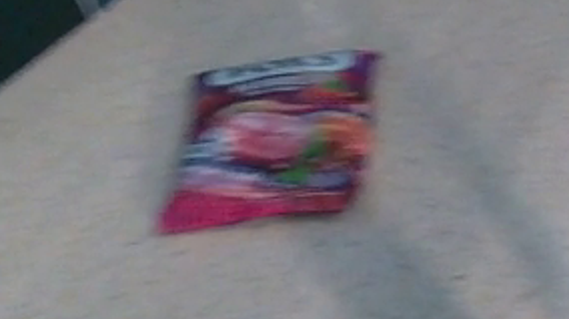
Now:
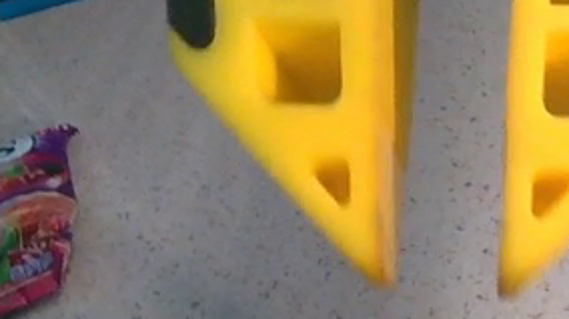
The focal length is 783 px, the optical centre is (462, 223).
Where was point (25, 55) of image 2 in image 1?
out of view
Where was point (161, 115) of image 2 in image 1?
[460, 74]
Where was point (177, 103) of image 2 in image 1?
[476, 68]
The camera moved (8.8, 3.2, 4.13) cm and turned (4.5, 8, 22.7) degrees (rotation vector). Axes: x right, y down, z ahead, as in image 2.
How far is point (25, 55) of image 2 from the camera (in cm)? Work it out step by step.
Same point in image 1: out of view, so can't triangulate
Estimated depth ≈ 64.0 cm
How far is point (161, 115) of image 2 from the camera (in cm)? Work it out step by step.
Same point in image 1: (460, 74)
Lens distortion: small
Without the rotation = (460, 74) rotated by (-4.5, -8, -22.7) degrees = (308, 167)
Parallax in x = 308 − 161 = 147 px
Pixels from centre = 308 − 462 = -154 px
Depth = (focal length × move right − pixels from centre × move ahead) / parallax = (783 × 8.8 − (-154) × 4.13) / 147 = (6890.4 − (-636.02)) / 147 = 7526.42 / 147 = 51.2 cm
